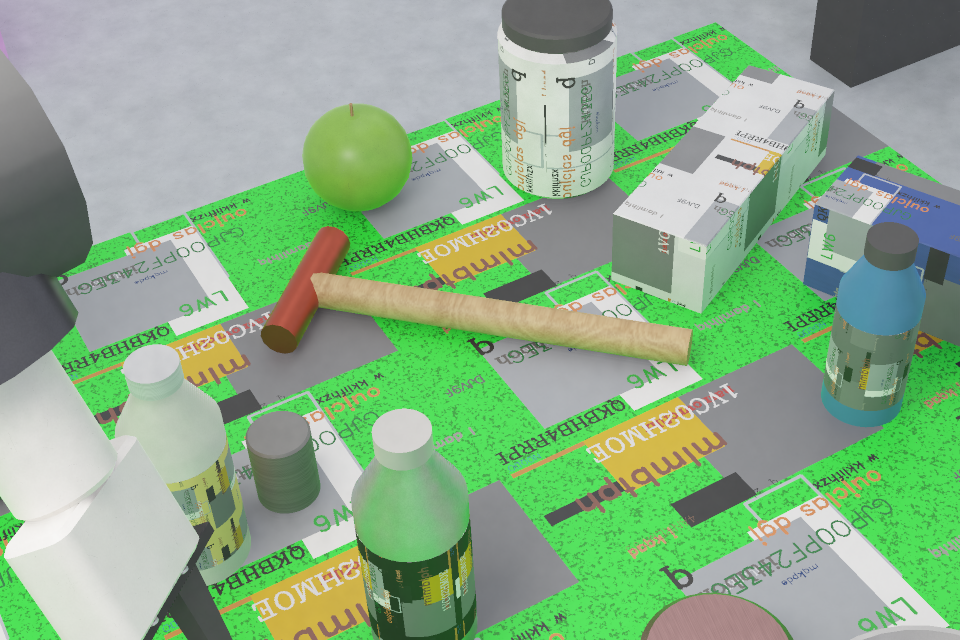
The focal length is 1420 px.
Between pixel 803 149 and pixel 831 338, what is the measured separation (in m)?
0.23

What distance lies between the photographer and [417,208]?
1100 mm

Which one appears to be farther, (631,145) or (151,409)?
(631,145)

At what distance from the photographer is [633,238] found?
0.99 meters

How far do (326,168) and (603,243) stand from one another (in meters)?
0.21

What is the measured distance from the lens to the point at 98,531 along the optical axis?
552 millimetres

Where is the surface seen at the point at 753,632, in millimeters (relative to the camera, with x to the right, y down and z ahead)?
(146, 167, 758)

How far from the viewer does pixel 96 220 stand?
7.843 feet

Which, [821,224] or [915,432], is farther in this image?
[821,224]

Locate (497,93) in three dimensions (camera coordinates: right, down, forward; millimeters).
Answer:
(32, -419, 2622)

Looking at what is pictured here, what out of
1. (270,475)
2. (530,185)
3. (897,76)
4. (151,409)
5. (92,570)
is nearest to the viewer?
(92,570)

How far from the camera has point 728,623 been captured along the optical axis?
2.504 feet

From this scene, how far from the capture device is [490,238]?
1.07m

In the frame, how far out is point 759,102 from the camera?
1.08 m

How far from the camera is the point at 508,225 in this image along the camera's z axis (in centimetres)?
107.9

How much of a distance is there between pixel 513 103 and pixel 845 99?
1651 millimetres

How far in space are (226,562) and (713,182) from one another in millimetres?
431
